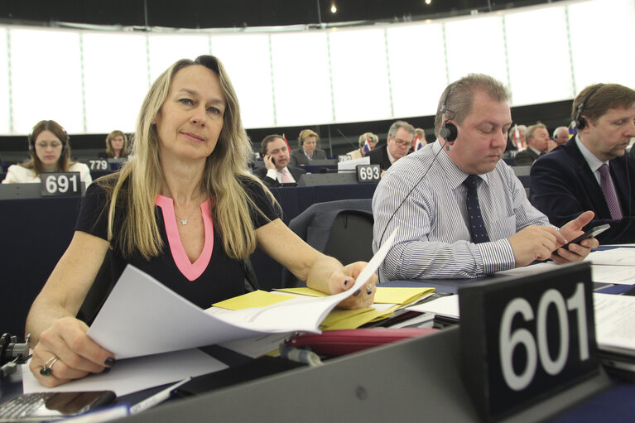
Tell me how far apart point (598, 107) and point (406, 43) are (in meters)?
7.68

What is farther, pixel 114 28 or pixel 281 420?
pixel 114 28

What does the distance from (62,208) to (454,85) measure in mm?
2066

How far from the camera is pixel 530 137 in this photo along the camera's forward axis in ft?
19.6

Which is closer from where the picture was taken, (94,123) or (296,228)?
(296,228)

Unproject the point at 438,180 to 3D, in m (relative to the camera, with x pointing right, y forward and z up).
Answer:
(0.41, 1.46, 0.10)

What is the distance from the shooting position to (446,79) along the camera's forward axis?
8.91 m

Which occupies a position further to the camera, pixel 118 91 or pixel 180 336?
pixel 118 91

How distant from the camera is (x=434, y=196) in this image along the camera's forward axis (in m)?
1.42

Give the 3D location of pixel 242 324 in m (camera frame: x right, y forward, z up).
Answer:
(-0.09, 0.50, -0.13)

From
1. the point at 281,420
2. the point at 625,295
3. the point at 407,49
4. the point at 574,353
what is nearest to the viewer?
the point at 281,420

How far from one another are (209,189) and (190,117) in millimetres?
219

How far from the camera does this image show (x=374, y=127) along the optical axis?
912cm

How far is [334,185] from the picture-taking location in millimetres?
2938

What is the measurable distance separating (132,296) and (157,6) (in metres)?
9.32

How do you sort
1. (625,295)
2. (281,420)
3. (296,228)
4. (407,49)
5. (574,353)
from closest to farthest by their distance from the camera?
1. (281,420)
2. (574,353)
3. (625,295)
4. (296,228)
5. (407,49)

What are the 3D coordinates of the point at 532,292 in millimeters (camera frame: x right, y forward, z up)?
(204, 409, -77)

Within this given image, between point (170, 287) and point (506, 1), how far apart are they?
955 cm

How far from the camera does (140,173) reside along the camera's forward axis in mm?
1173

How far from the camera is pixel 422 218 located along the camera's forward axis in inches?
53.3

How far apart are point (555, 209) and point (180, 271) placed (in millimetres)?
1596

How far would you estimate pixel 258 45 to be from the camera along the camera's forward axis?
884 centimetres

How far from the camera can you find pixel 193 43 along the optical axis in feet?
28.3
